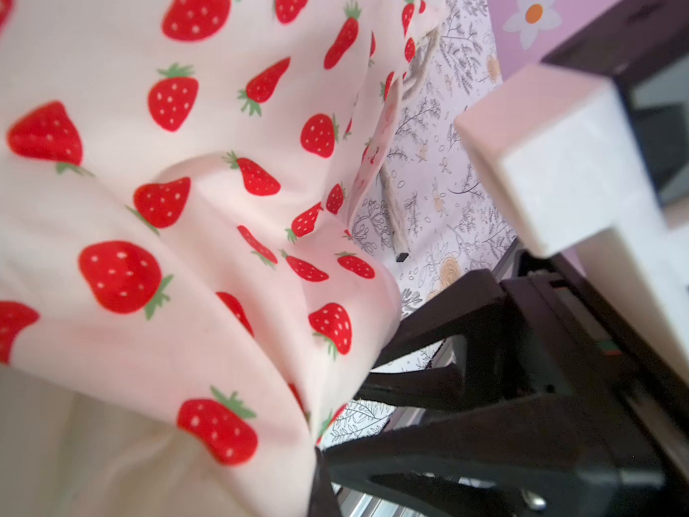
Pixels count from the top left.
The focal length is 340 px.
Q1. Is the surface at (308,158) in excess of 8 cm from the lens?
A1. yes

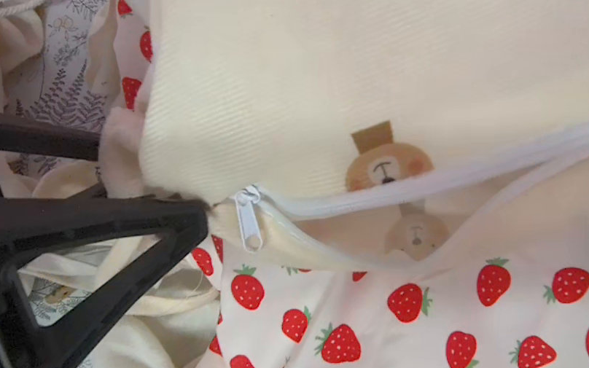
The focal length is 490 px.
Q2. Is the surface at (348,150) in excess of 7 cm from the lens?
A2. yes

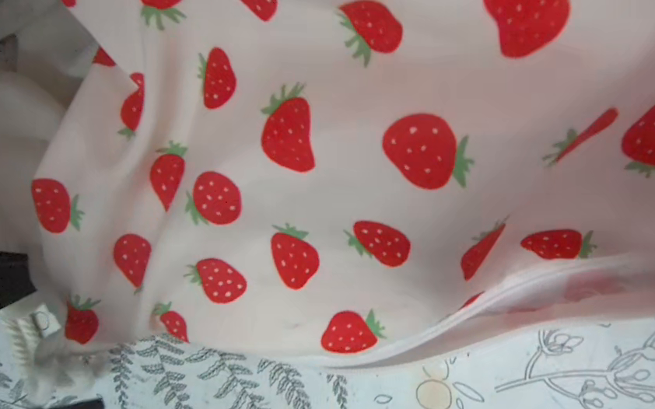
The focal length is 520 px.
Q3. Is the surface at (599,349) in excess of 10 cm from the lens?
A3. yes

